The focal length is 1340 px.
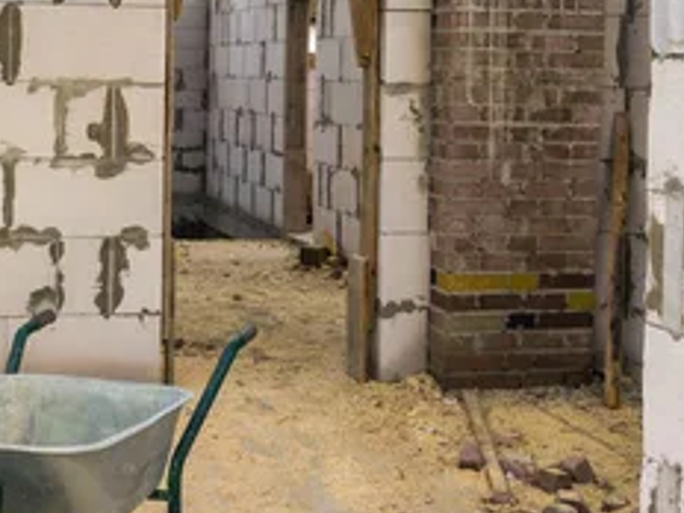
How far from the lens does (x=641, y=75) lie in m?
6.85

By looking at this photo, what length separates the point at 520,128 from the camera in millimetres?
6668

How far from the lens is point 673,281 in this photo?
285 cm

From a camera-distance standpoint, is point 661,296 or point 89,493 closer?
point 661,296

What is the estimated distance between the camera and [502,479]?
5.59 metres

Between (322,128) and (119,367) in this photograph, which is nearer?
(119,367)

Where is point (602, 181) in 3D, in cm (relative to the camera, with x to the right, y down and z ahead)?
(131, -39, 698)

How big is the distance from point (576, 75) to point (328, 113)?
3817mm

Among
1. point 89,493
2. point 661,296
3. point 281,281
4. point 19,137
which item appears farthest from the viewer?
point 281,281

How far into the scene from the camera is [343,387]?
692 centimetres

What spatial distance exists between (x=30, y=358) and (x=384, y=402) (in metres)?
1.72

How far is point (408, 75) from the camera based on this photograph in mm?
6727

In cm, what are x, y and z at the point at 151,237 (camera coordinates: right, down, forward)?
(-90, -9, 632)

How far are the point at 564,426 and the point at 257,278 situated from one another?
4.21 metres

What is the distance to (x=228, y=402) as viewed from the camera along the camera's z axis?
666 cm

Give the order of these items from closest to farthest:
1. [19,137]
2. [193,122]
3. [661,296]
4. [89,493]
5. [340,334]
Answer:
[661,296]
[89,493]
[19,137]
[340,334]
[193,122]

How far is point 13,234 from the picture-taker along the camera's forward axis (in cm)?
614

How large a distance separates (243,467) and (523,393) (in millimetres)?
1756

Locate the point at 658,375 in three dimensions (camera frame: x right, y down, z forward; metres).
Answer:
(0.65, 0.24, 2.90)

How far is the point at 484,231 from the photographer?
6682 millimetres

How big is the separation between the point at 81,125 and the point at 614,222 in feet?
8.80

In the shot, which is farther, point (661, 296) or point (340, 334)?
point (340, 334)

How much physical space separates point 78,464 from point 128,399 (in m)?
0.70
